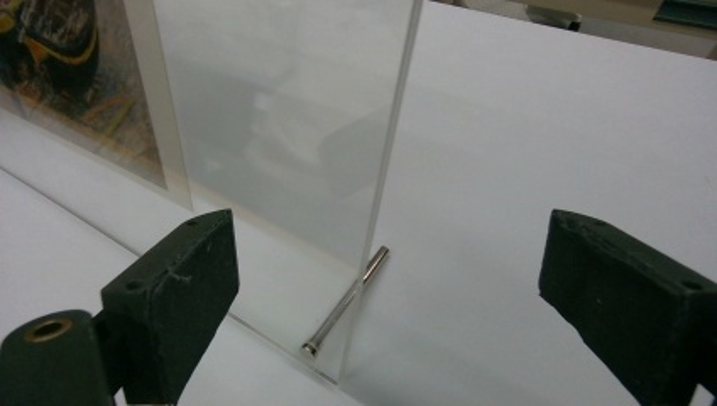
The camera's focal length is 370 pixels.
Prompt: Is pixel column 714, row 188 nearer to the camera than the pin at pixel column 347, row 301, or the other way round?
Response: Pretty sure it's the pin at pixel column 347, row 301.

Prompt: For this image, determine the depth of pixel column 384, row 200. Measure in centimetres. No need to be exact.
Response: 22cm.

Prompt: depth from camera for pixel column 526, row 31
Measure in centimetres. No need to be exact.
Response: Somewhere near 39cm.

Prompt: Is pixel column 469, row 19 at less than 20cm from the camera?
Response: No.

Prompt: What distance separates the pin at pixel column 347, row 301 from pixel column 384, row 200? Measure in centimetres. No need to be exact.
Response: About 7cm.

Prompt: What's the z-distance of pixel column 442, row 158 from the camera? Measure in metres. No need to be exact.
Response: About 0.25m.

